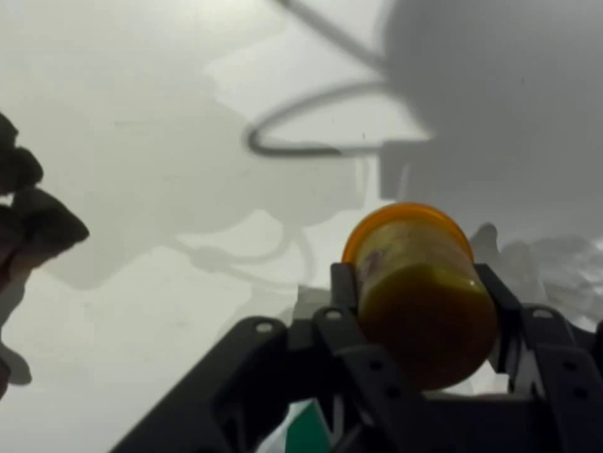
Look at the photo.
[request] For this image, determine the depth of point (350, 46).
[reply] Roughly 22.7cm from the viewpoint.
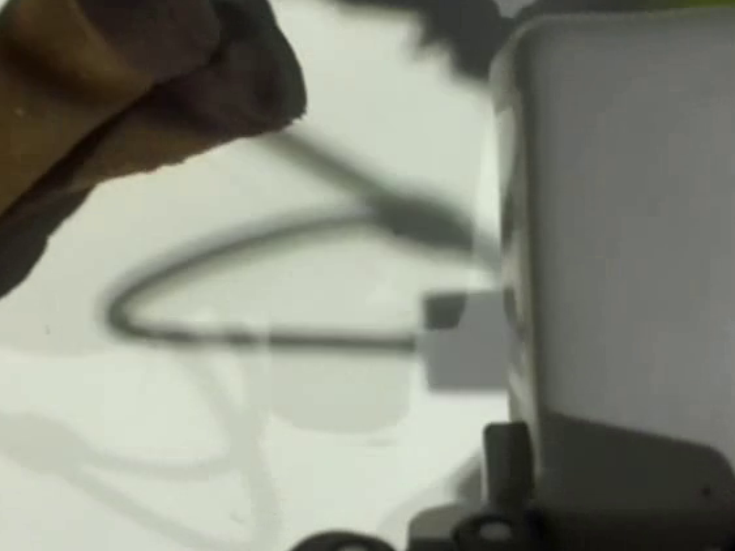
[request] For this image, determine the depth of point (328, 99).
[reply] Roughly 23.2cm from the viewpoint.
